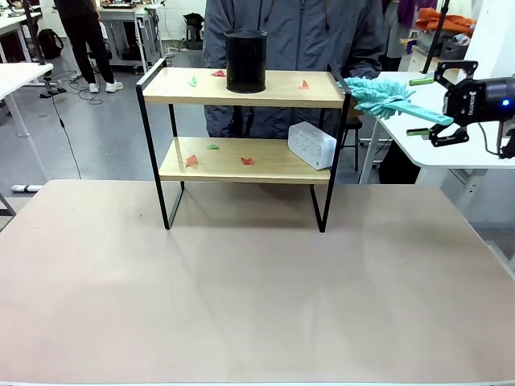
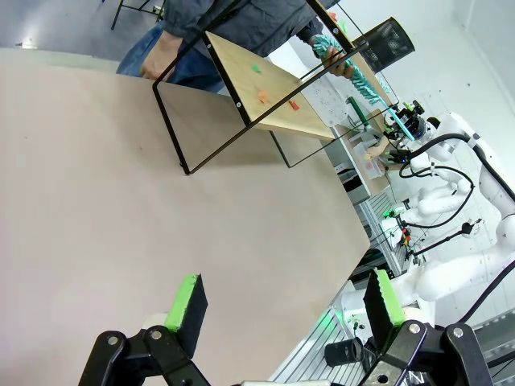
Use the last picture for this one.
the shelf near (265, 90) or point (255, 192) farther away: Point (255, 192)
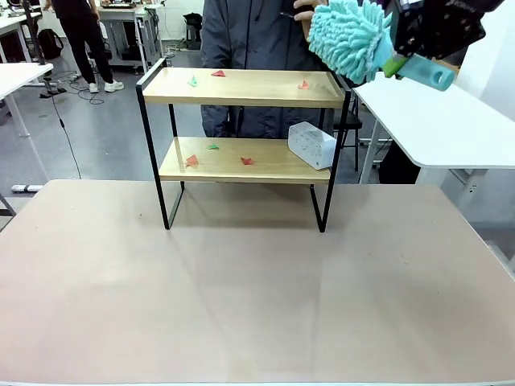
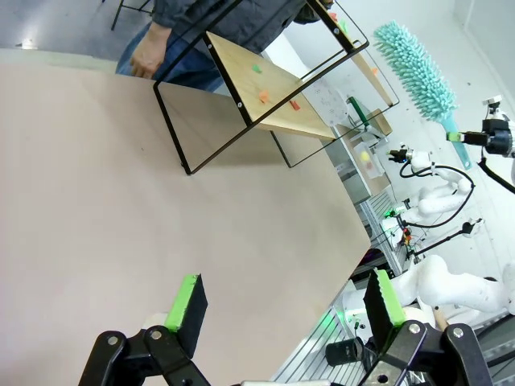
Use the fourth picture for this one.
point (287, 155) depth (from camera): 86 cm
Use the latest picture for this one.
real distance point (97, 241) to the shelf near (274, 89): 43 cm
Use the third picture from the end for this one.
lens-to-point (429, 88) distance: 306 cm
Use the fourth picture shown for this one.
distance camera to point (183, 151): 53 cm
